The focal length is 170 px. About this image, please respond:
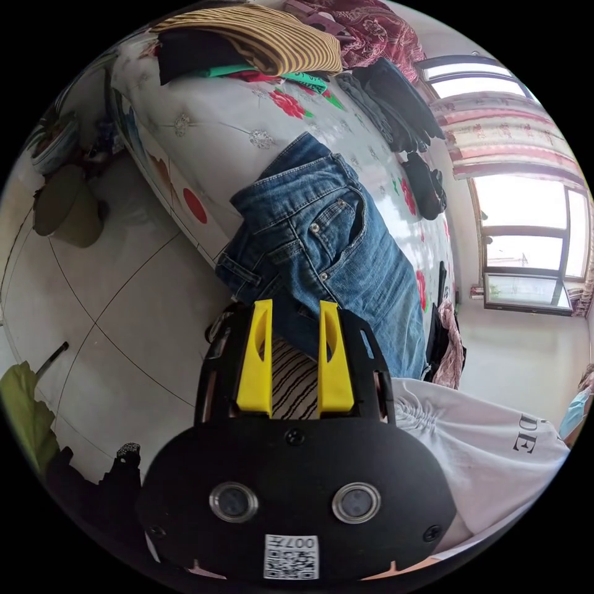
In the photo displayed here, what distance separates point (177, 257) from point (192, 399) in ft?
2.926

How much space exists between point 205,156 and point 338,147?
28.0cm

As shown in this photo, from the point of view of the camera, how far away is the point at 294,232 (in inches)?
7.34

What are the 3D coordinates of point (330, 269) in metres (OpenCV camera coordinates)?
(0.041, -0.041, 0.218)

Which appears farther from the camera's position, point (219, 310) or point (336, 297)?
point (219, 310)

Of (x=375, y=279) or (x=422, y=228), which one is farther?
(x=422, y=228)

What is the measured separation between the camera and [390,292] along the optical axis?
326 millimetres

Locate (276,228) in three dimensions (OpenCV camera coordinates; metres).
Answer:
(-0.025, -0.081, 0.183)

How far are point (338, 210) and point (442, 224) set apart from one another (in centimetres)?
171.8

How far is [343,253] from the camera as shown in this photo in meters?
0.225

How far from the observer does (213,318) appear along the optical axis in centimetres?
98.5

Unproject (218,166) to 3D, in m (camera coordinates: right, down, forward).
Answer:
(-0.107, -0.181, 0.176)

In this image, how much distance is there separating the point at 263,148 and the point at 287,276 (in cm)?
18.6

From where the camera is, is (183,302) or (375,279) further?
(183,302)

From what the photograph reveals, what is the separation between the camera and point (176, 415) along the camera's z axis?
817mm

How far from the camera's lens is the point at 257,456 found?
1.58 inches

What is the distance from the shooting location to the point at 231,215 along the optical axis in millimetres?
228

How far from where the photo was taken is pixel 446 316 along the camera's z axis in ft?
2.953

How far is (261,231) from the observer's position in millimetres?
187

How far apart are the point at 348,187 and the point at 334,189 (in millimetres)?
28

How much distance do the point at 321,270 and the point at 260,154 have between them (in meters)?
0.180

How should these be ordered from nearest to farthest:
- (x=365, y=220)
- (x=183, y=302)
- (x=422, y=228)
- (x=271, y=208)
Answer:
(x=271, y=208) < (x=365, y=220) < (x=422, y=228) < (x=183, y=302)

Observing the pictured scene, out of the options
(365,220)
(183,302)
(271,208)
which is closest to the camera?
(271,208)
